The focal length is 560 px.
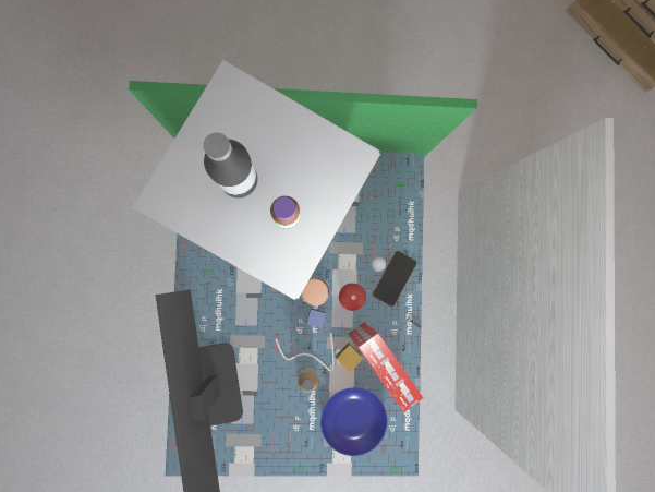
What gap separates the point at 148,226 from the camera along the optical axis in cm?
242.6

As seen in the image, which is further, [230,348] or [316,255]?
[230,348]

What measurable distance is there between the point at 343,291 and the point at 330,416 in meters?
0.357

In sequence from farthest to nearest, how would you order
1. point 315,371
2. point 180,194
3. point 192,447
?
point 315,371, point 192,447, point 180,194

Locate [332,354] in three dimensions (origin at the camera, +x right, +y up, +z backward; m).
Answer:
(0.016, -0.309, -1.601)

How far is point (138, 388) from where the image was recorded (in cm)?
239.2

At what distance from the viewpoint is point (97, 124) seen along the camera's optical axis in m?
2.436

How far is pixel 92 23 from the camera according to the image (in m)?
2.456

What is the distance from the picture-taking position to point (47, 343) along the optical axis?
7.817 feet

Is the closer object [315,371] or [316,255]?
[316,255]

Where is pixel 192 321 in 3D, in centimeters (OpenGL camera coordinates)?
(-35.6, -19.8, -148.3)

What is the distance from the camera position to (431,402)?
2.451m

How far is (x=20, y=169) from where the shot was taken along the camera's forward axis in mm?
2411

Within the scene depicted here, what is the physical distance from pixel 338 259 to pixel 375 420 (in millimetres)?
472

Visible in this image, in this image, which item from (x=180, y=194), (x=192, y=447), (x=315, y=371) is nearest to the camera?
(x=180, y=194)

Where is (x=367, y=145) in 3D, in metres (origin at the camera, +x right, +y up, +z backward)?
(0.064, 0.160, -0.883)

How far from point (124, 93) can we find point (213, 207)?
1.836 metres

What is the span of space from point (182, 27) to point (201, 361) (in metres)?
1.598

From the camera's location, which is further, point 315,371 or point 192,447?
point 315,371

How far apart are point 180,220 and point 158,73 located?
1826 millimetres

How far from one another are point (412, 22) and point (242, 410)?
6.148 feet

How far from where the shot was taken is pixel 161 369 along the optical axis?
7.876 feet

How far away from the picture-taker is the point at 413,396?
1.315 m
